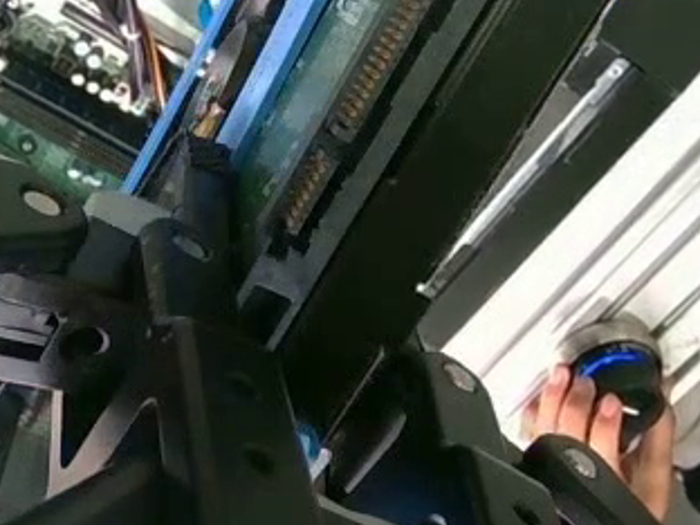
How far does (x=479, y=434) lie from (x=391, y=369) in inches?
0.69

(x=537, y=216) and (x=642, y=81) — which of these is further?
(x=537, y=216)

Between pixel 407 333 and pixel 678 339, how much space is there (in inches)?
22.61

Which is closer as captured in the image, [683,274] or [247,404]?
[247,404]

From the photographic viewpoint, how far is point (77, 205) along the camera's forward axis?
110 millimetres

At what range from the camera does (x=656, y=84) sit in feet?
1.181

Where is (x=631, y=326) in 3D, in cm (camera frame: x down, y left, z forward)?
(4.4, -18.8, 63.7)

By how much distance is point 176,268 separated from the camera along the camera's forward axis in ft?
0.359

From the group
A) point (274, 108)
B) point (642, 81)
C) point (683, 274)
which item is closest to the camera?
point (274, 108)

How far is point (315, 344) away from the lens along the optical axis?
0.400ft

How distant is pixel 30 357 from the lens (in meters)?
0.104

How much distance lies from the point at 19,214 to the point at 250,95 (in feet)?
0.224

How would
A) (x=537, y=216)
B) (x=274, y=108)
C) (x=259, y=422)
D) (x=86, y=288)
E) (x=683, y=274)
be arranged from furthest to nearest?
(x=683, y=274), (x=537, y=216), (x=274, y=108), (x=86, y=288), (x=259, y=422)

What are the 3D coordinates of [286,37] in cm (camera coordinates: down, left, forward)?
(-3.9, 1.1, 15.5)

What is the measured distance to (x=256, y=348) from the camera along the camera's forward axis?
0.319ft

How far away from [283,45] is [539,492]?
86mm

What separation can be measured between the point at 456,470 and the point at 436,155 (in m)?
0.038

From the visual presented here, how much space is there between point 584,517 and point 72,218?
7.5 cm

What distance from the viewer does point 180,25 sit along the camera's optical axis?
0.476 metres

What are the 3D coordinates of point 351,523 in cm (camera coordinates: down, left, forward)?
(2.7, 0.0, 9.1)

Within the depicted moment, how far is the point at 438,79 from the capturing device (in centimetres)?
11.2

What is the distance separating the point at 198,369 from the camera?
0.088 metres

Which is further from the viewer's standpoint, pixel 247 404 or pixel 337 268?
pixel 337 268
